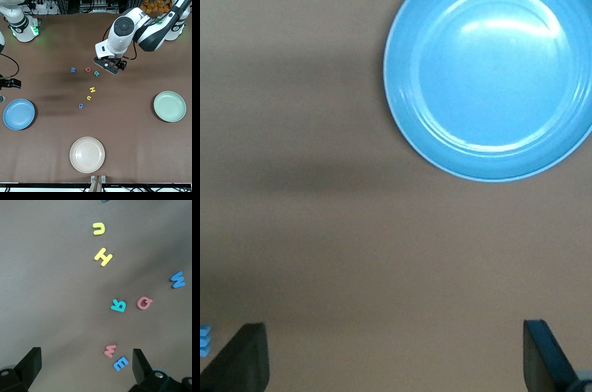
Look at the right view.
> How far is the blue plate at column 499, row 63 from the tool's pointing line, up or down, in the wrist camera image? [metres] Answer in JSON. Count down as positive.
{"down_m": -0.127}
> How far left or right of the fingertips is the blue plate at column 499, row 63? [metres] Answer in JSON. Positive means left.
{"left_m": -0.079}
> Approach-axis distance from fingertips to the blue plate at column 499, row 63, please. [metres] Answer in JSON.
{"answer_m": 0.239}
